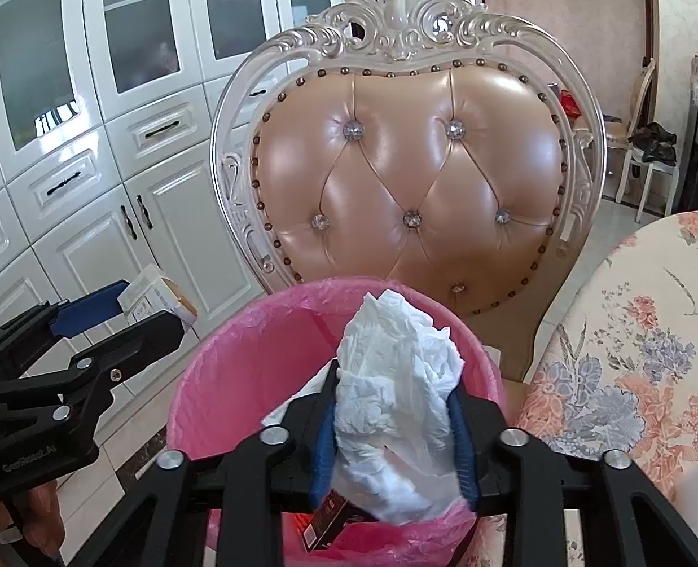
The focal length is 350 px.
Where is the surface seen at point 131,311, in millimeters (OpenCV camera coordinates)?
(-118, 14, 160)

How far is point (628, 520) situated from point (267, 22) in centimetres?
152.8

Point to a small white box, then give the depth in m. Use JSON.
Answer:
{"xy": [154, 294], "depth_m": 0.157}

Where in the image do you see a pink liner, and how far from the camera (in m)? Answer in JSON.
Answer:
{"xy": [231, 365], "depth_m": 0.292}

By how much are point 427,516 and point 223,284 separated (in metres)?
1.39

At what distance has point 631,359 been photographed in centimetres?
22.2

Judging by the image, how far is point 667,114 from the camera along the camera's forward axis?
4.504 ft

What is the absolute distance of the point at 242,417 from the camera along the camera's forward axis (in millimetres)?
305

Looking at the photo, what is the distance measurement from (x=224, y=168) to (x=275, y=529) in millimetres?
465

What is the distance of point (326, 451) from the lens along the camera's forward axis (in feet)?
0.27

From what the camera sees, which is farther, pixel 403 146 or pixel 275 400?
pixel 403 146

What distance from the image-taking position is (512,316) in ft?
1.67

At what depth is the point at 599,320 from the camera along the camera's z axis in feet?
0.87

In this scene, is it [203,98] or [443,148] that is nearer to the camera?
[443,148]

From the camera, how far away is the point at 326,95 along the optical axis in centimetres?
39.6

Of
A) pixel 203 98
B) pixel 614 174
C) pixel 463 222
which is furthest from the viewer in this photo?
pixel 614 174

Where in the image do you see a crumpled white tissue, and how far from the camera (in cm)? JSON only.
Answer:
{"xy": [394, 398], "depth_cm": 9.6}

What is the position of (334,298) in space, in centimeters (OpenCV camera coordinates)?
(-1.3, 1.4, 31.1)

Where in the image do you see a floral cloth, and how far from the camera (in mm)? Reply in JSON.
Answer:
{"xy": [671, 342], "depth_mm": 220}

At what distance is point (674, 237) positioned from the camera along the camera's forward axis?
336 millimetres

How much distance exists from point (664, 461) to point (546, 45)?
469mm
